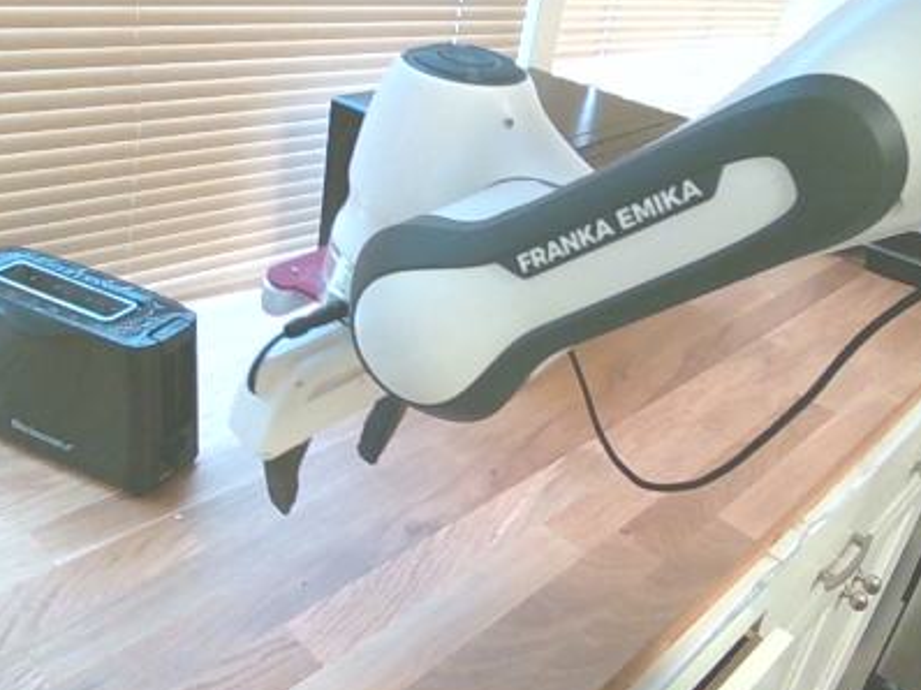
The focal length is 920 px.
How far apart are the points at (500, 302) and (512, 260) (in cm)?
1.9
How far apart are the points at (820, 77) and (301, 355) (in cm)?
32.5
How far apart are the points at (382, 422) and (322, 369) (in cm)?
15.5
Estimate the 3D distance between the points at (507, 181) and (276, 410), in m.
0.191
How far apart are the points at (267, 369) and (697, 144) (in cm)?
29.3
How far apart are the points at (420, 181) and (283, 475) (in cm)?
24.6
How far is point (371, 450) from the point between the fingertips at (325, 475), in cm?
4.1
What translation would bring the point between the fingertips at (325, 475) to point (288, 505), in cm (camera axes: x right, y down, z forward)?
-1.9, 1.2, -4.4
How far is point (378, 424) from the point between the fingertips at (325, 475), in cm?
5.4
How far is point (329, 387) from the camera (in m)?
0.570
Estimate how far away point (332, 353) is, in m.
0.547
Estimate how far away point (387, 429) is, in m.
0.694
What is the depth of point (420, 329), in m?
0.405
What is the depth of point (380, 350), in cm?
42.1
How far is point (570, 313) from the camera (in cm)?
38.1
